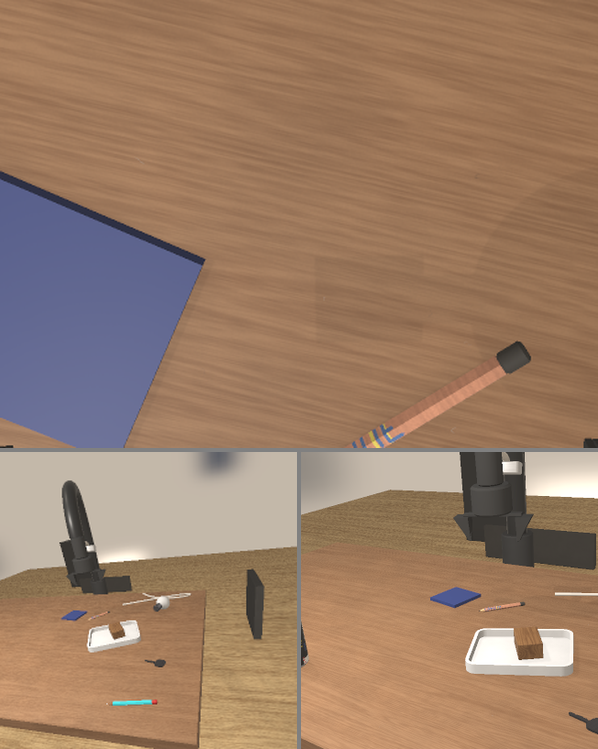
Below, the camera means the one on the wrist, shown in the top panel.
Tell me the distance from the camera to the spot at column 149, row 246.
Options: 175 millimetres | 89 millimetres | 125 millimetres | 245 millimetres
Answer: 245 millimetres
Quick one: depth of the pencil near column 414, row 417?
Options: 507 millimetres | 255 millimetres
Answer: 255 millimetres
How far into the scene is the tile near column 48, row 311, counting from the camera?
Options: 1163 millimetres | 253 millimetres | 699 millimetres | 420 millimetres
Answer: 253 millimetres
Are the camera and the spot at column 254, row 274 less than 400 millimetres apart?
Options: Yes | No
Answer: Yes
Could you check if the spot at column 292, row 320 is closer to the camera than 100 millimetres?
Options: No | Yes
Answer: No
